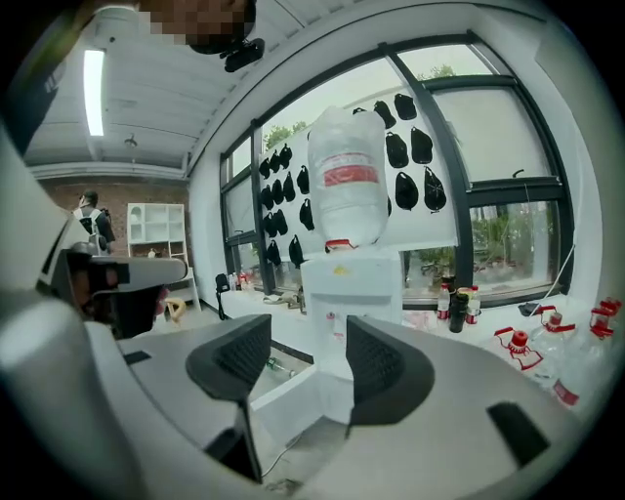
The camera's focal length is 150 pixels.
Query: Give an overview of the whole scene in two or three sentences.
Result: A gripper with dark pads faces a white water dispenser holding a large clear bottle with a red and white label. Behind it, rows of black caps or bags hang on a white panel by large windows, with clear bottles with red tops to the right. On the left, a person with a backpack stands near a white shelf and a brick wall.
Query: Which is more close to camera, the spot at pixel 399,269 or the dispenser at 351,284?
Result: Comparing the spot at pixel 399,269 and the dispenser at 351,284, the smaller distance from the camera belongs to the spot at pixel 399,269.
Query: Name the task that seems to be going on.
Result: Probably handling a water dispenser's bottle
Query: Estimate the real-world distance between the spot at pixel 243,209 and the dispenser at 351,284. A rough figure will do.
Result: Between the spot at pixel 243,209 and the dispenser at 351,284, the distance is 1717 mm.
Query: Estimate the distance between the camera and the spot at pixel 370,297. A rough figure will do.
Result: The spot at pixel 370,297 appears at a camera distance of 368 mm.
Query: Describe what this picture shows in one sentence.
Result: A fisheye view past two gripper jaws shows a white water dispenser topped with a large clear bottle, in front of big dark-framed windows.
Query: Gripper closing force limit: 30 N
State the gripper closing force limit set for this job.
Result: 30 N
